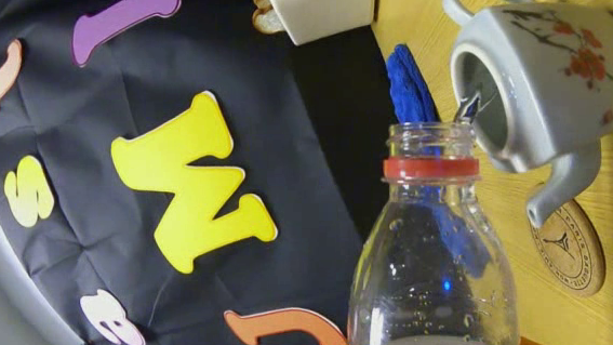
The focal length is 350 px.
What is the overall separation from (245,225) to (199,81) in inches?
13.22

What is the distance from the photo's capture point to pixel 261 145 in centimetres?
65.6

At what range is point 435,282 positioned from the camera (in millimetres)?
81

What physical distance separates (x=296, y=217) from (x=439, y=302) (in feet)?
1.917

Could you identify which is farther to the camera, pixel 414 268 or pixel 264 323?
pixel 264 323

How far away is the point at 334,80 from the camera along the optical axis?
62.6 cm

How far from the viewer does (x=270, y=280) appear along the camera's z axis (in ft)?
2.283

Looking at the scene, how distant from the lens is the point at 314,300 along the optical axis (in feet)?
2.230

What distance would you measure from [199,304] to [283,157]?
1.466 feet

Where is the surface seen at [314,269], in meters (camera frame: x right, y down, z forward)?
(0.007, 0.217, 0.669)

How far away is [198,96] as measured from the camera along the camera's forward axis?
672 mm

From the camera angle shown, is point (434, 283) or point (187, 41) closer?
point (434, 283)

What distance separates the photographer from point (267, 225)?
2.205 ft

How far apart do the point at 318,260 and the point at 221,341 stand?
386 millimetres

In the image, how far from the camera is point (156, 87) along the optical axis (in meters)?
0.692

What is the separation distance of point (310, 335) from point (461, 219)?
2.409ft

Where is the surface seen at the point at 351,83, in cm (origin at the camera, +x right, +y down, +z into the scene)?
(7.5, -18.6, 62.2)

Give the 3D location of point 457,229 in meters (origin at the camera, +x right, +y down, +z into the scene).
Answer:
(0.041, 0.018, 0.086)

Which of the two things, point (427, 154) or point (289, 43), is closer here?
point (427, 154)

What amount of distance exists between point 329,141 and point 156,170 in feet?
1.252

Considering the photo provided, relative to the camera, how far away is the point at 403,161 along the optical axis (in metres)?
0.095
